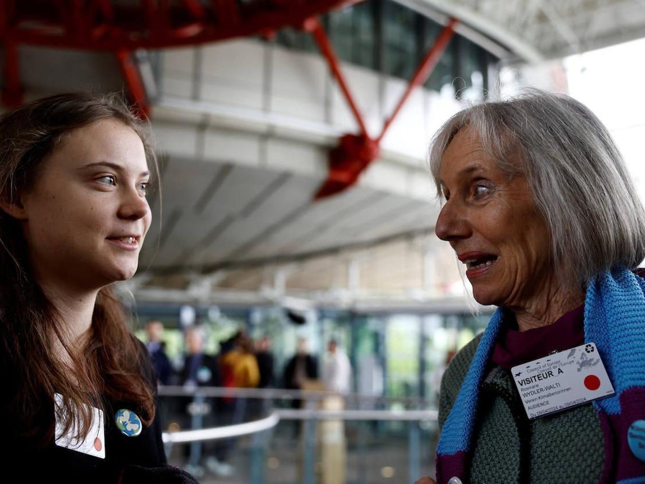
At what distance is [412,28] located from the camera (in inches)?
504

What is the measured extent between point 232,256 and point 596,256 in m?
17.4

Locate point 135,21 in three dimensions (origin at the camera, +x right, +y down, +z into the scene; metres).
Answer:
(-2.40, -2.82, 8.06)

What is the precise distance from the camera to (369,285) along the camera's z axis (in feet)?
83.7

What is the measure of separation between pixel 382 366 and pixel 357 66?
772 cm

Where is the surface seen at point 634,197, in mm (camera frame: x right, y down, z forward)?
(708, -102, 1429)

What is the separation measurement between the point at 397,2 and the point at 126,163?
11321 millimetres

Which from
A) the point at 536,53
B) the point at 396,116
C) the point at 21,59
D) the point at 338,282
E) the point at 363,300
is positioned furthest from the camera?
the point at 338,282

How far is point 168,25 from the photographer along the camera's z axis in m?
7.72

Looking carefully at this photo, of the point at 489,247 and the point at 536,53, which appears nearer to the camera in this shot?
the point at 489,247

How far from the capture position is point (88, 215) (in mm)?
1376

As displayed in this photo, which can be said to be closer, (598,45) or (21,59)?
(21,59)

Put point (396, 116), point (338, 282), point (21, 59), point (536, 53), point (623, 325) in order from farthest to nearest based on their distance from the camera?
point (338, 282) > point (536, 53) > point (396, 116) > point (21, 59) > point (623, 325)

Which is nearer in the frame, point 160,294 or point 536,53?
point 536,53

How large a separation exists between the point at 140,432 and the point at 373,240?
1538 centimetres

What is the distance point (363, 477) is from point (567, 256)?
20.9ft

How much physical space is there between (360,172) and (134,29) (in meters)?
4.37

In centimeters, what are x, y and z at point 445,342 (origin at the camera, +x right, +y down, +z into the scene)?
(292, 239, 1501)

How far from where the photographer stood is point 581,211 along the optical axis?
4.48ft

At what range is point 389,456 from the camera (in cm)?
783

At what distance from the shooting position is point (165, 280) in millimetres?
22643

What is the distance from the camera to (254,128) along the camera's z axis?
33.8ft

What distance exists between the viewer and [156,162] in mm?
1796
